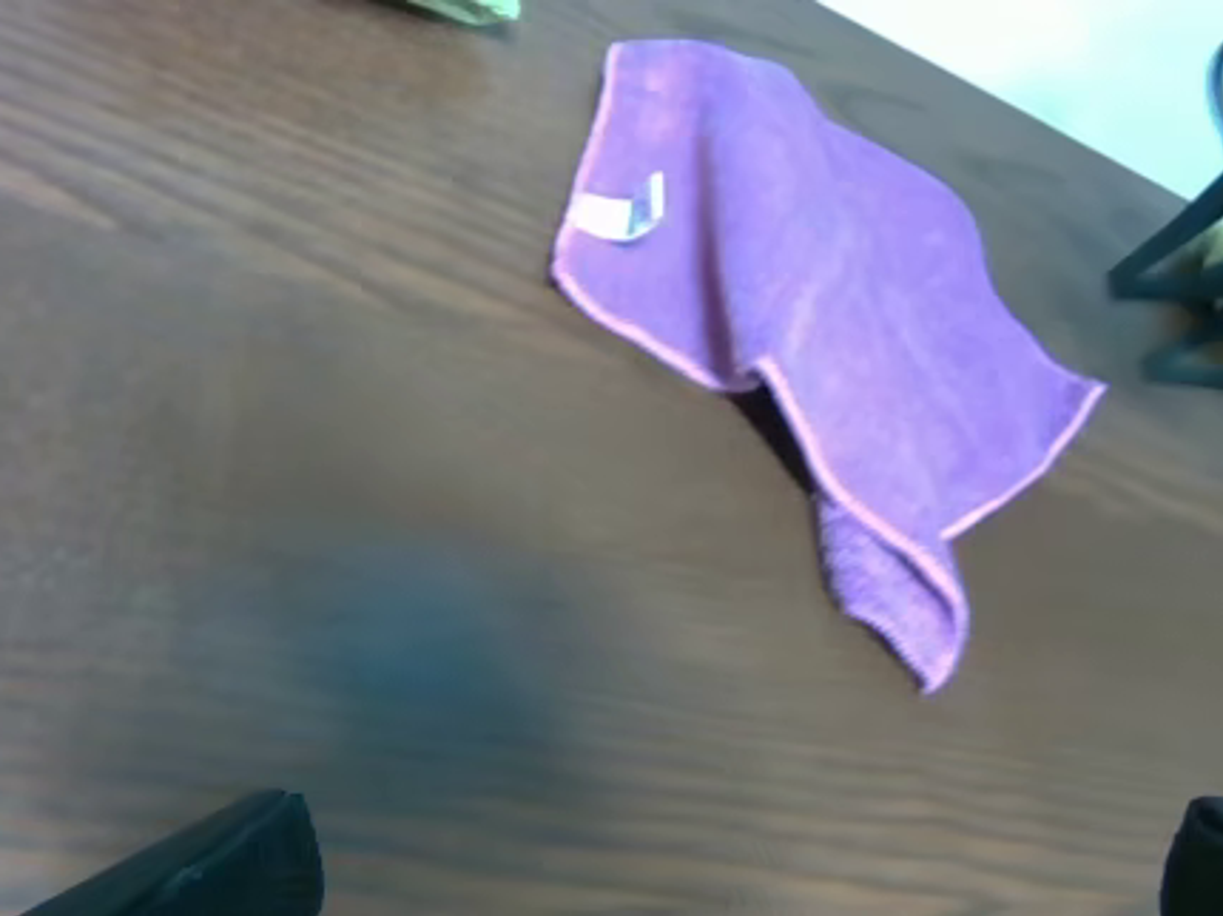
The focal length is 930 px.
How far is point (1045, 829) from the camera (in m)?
0.323
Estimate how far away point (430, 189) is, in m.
0.328
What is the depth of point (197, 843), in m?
0.080
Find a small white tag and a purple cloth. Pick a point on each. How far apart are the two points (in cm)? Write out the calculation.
Small white tag: pixel (615, 217), depth ~ 36.1 cm
Purple cloth: pixel (797, 288), depth ~ 34.9 cm
Offset across the image ~ 7.7 cm
Depth offset = 36.1 - 34.9 = 1.2 cm
Distance = sqrt(offset across the image**2 + depth offset**2) = sqrt(7.7**2 + 1.2**2) = 7.8 cm
